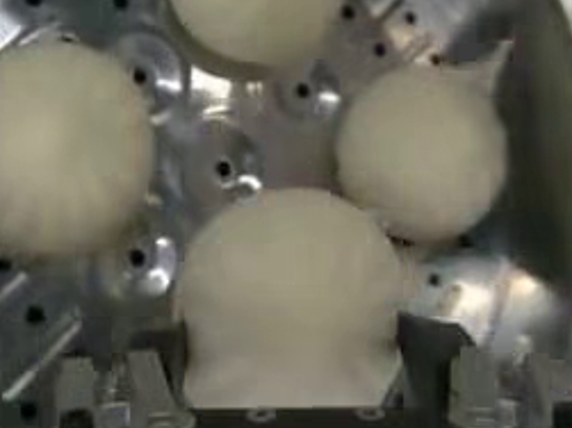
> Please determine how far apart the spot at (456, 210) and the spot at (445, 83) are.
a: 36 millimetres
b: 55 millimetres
b
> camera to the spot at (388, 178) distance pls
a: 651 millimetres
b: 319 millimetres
b
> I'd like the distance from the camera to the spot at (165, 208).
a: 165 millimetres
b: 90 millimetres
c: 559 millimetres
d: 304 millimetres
d
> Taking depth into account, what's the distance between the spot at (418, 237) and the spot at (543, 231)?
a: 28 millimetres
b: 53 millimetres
b
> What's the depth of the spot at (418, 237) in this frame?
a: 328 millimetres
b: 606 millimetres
a
